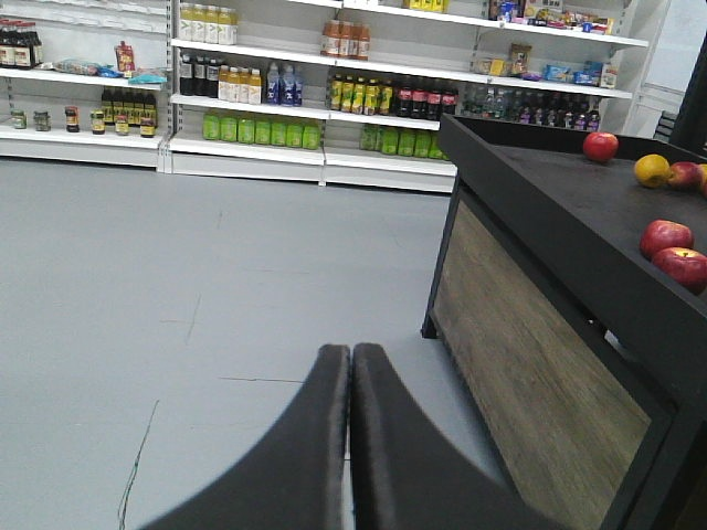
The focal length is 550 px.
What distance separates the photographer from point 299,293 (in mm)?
2067

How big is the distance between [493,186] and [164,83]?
95.05 inches

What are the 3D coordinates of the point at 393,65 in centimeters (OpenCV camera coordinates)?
(24.4, -107.8, 322.7)

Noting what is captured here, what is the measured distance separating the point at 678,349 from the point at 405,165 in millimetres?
2813

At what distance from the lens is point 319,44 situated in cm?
339.7

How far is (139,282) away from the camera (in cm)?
200.2

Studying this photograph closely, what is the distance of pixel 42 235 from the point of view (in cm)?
224.3

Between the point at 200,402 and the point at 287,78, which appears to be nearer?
the point at 200,402

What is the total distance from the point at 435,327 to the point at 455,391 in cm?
22.5

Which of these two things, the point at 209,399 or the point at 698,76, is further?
the point at 698,76

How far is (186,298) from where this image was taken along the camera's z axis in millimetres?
1932

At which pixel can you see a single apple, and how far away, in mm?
(600, 147), 1613 mm

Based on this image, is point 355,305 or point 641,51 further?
point 641,51

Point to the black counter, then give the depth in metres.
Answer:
[574,211], 0.937 metres

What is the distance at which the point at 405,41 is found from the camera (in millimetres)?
3430

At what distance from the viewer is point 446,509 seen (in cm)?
6.2

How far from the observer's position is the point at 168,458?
4.215 feet

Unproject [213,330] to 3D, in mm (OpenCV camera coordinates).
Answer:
(-449, 268, 1778)

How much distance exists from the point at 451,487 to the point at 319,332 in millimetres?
1798
